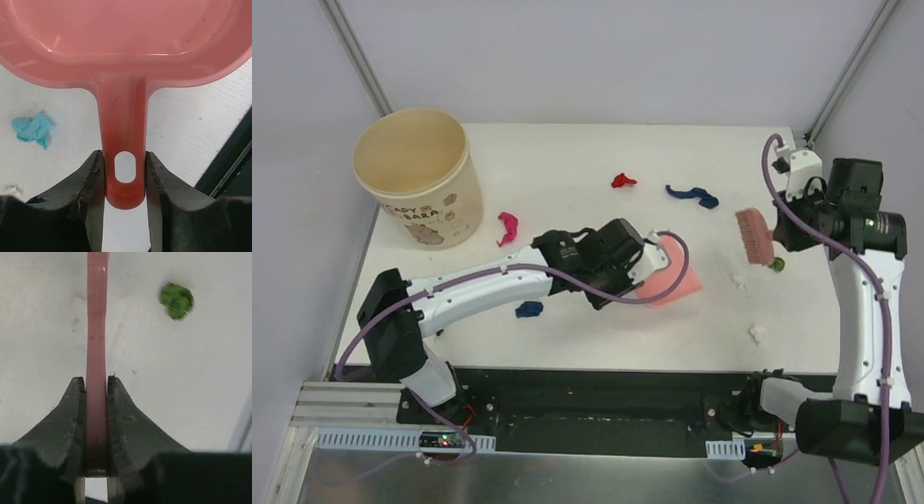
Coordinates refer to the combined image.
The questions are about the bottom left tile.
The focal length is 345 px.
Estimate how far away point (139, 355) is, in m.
0.388
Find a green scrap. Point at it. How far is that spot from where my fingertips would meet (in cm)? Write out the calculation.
Where the fingertips would meet: pixel (98, 383), depth ≈ 14.9 cm
Green scrap: pixel (176, 300), depth ≈ 36.5 cm
Ahead = object depth - fingertip depth = 36.5 - 14.9 = 21.6 cm
Right of the fingertips ≈ 8.1 cm
Down from the fingertips ≈ -6.2 cm
Distance = √(ahead² + right² + down²) = √(21.6² + 8.1² + (-6.2)²) = 23.9 cm
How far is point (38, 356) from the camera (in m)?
0.378
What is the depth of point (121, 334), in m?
0.382
